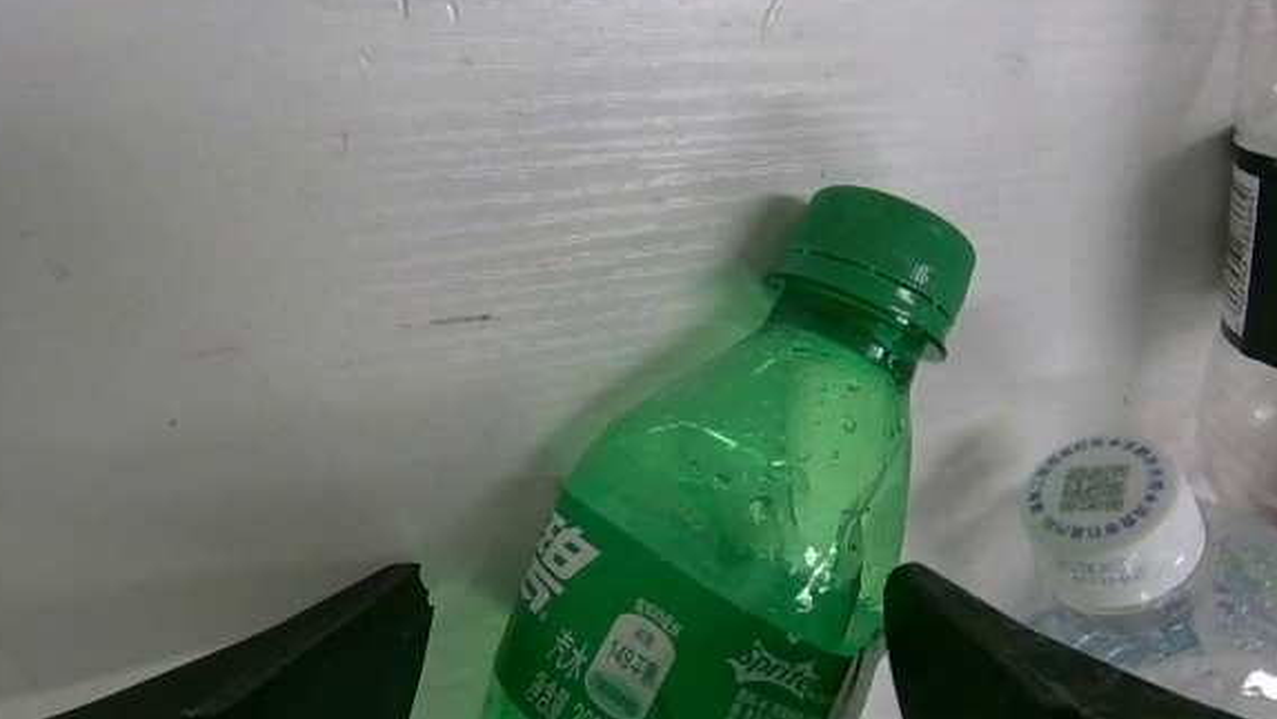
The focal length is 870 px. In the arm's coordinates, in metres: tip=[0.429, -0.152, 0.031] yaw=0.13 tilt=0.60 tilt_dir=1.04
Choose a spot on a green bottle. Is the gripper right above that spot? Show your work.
Green bottle: at (686, 666)
Where the gripper would land: (650, 579)
Gap right in the picture ≈ -0.006 m (as if seen from straight overhead; perspective puts the point's pixel right of the landing spot)
Gap up in the picture ≈ 0.004 m
Picture right, in the arm's axes = (cos(yaw), sin(yaw)) = (cos(0.13), sin(0.13)) = (0.992, 0.130)
Picture up, in the arm's axes = (-sin(yaw), cos(yaw)) = (-0.130, 0.992)
Move = gap right × picture right + gap up × picture up = -0.006 × (0.992, 0.130) + 0.004 × (-0.130, 0.992) = (-0.006, 0.003) m
Target = tip + move = (0.429, -0.152) + (-0.006, 0.003) = (0.423, -0.149) m
Length of the move = √((-0.006)² + 0.003²) = 0.007 m
Lined up (within 0.02 m)? 0.007 < 0.02, so yes
